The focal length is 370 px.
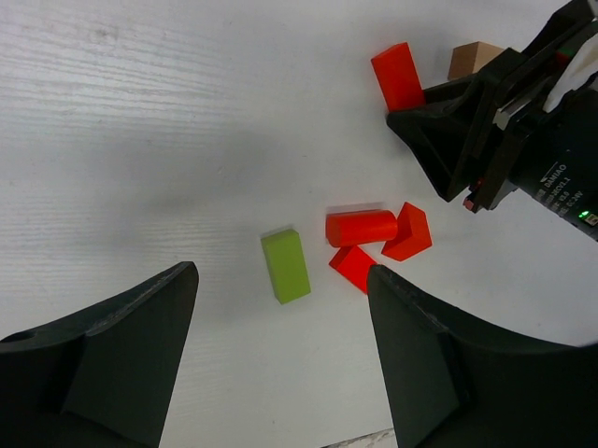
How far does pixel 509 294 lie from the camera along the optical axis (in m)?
0.390

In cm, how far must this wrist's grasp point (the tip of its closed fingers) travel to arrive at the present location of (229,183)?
11.0

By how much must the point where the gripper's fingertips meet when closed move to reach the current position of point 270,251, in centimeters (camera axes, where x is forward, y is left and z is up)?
(10.4, 1.2, 0.2)

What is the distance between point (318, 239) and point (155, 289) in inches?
7.06

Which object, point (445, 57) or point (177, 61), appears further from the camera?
point (445, 57)

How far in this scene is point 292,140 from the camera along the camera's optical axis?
9.87 inches

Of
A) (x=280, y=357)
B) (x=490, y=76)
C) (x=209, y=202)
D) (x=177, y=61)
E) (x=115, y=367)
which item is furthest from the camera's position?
(x=280, y=357)

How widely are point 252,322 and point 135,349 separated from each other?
185 mm

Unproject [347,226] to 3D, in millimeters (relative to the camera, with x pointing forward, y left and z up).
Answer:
(263, -37, 2)

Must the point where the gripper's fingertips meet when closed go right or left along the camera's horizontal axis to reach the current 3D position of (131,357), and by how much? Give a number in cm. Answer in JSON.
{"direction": "left", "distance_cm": 3.6}

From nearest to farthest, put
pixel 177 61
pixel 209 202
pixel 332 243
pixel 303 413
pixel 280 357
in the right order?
pixel 177 61, pixel 209 202, pixel 332 243, pixel 280 357, pixel 303 413

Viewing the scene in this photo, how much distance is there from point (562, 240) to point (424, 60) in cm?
27.5

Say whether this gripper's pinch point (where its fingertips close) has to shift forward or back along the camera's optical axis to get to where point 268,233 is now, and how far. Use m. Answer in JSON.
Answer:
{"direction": "forward", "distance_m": 0.112}

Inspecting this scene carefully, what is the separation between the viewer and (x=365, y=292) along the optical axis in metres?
0.299

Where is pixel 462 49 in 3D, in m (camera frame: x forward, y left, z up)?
(0.275, -0.127, 0.138)

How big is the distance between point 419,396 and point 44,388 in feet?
0.261

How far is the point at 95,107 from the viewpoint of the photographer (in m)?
0.201

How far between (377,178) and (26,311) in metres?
0.251

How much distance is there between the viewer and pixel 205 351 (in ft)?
0.872

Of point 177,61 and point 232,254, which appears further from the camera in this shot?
point 232,254

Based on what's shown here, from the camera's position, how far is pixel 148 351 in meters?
0.102

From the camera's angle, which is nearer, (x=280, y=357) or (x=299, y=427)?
(x=280, y=357)

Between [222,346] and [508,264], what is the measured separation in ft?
0.983

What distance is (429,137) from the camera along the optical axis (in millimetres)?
241

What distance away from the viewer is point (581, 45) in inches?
6.14

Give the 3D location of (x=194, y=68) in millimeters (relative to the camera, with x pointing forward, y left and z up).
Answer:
(215, 60, 96)

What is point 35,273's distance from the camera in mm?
210
